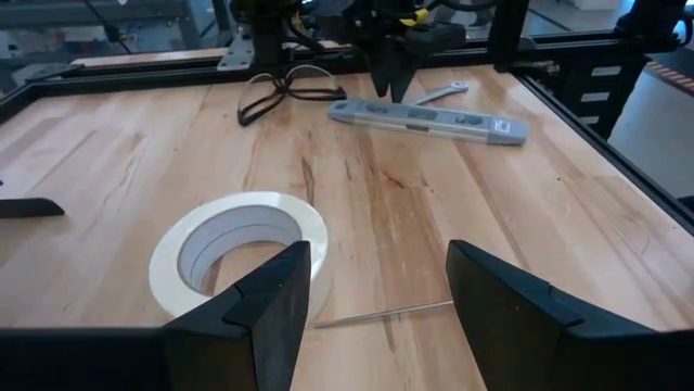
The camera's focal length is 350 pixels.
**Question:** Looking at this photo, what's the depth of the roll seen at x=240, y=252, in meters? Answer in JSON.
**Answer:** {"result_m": 0.275}

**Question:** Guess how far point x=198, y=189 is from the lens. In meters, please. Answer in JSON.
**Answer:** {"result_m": 0.340}

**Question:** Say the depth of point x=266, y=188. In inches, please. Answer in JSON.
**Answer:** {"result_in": 13.3}

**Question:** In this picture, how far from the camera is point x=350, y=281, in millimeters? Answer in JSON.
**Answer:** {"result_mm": 249}

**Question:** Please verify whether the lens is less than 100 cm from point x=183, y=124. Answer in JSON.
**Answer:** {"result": true}

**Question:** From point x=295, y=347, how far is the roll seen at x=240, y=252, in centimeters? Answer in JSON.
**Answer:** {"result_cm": 20.1}

